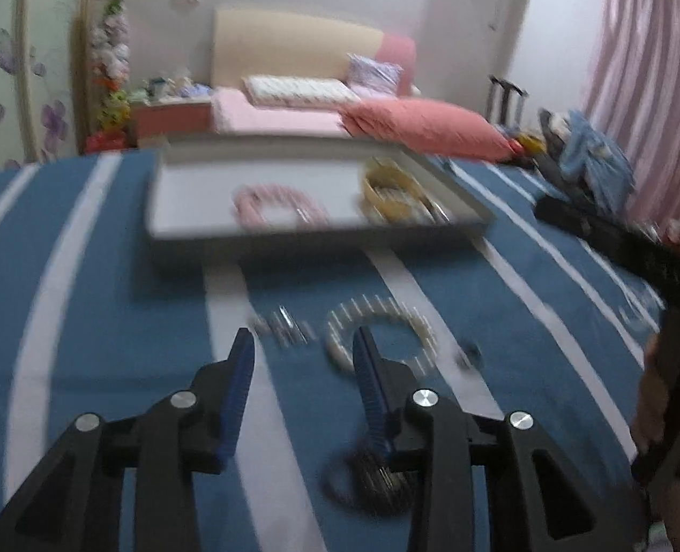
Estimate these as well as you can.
Report the depth value at point (129, 42). Answer in feet. Round it. Answer in a sentence. It's about 4 ft away.
How far are point (24, 277) and point (119, 67) from each other in feet? Round it. Tell me briefly. approx 6 ft
If you measured from the camera, would point (24, 277) or point (565, 163) be closer? Tell me briefly. Point (24, 277), it seems.
What's the distance from my viewpoint to point (45, 128) in feet? Round it. Answer in a sentence. The camera is 3 ft from point (45, 128).
What's the distance from my viewpoint to point (269, 7) in feet? Round it. Answer in a sentence. It's roughly 5 ft from the lens.
how far between point (269, 7) and point (129, 42)
Answer in feet. Round it. Tell me briefly. approx 3 ft
What is the depth value of point (119, 67) in feet? Round it. Tell me briefly. Close to 4 ft.
